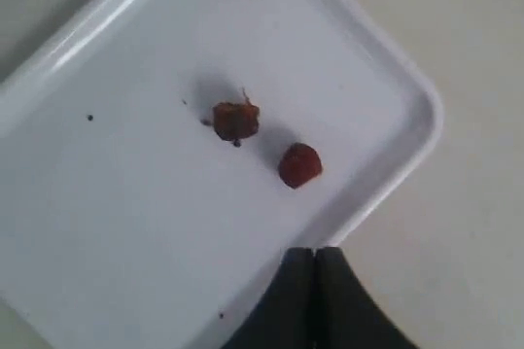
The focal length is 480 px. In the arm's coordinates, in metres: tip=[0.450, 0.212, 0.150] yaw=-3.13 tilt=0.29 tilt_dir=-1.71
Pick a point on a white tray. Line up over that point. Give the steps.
White tray: pixel (146, 227)
Where the gripper would land: (295, 188)
Gap right in the picture ≈ -0.086 m
Gap up in the picture ≈ -0.026 m
Picture right, in the arm's axes = (cos(yaw), sin(yaw)) = (cos(-3.13), sin(-3.13)) = (-1.000, -0.012)
Picture up, in the arm's axes = (-sin(yaw), cos(yaw)) = (0.012, -1.000)
Move = gap right × picture right + gap up × picture up = -0.086 × (-1.000, -0.012) + (-0.026) × (0.012, -1.000) = (0.086, 0.027) m
Goal = tip + move = (0.450, 0.212) + (0.086, 0.027) = (0.536, 0.239) m
Length of the move = √(0.086² + 0.027²) = 0.090 m
Lined up already (within 0.02 m)? 0.090 ≥ 0.02, so no
